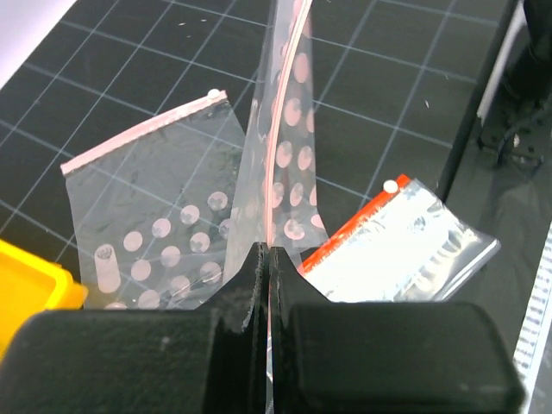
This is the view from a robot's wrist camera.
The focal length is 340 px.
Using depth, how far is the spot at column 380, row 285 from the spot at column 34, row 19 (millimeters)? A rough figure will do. 713 mm
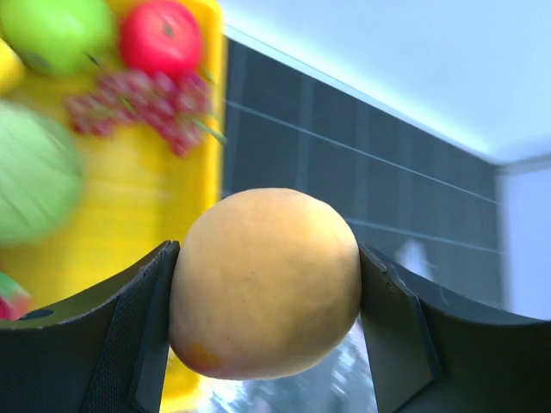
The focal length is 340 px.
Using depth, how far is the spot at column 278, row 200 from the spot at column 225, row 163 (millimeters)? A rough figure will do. 265 mm
